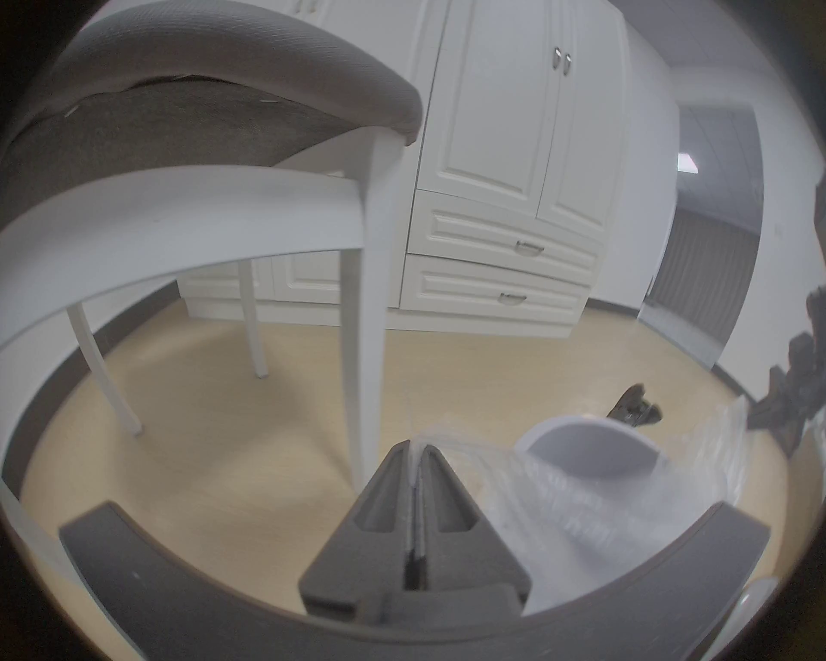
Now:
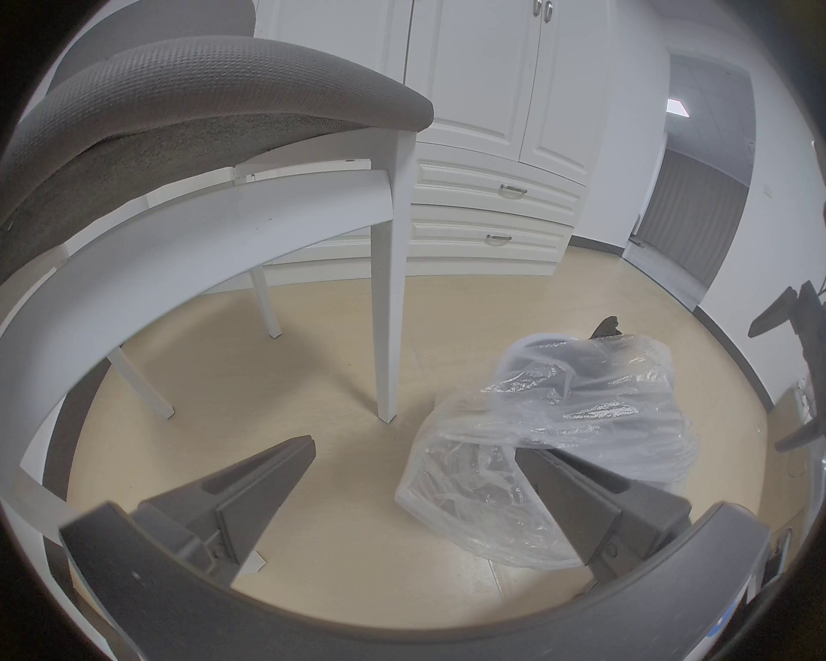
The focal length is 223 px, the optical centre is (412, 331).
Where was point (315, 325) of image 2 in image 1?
[305, 372]
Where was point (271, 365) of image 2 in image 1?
[248, 406]
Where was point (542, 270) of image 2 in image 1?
[558, 332]
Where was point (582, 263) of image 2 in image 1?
[598, 326]
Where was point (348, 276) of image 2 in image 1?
hidden
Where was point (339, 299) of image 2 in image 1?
[337, 347]
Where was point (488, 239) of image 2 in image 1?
[502, 297]
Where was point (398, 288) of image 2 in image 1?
[373, 343]
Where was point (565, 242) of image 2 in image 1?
[582, 303]
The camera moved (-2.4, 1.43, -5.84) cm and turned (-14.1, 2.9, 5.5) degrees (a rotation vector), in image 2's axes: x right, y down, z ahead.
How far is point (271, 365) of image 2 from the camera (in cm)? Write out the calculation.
Match in image 1: (248, 406)
Lens distortion: too large to triangulate
Estimated depth ≈ 45.6 cm
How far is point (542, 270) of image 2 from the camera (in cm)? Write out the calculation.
Match in image 1: (558, 332)
Lens distortion: too large to triangulate
Estimated depth ≈ 93.1 cm
